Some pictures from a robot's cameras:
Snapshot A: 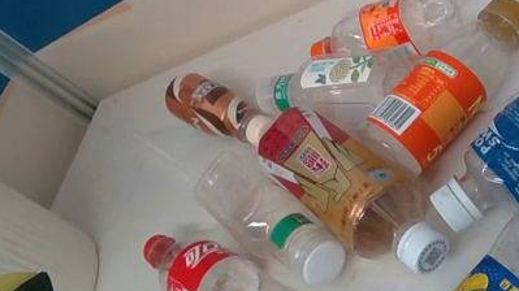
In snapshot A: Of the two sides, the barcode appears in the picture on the right.
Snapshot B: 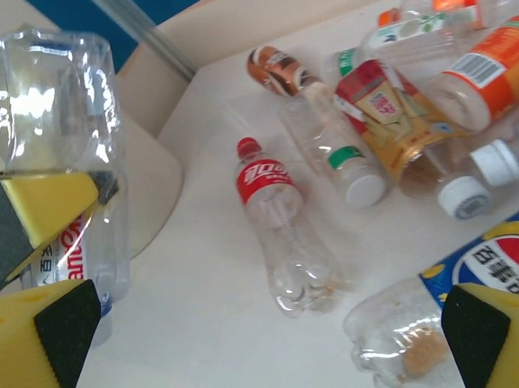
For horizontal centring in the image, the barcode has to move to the left.
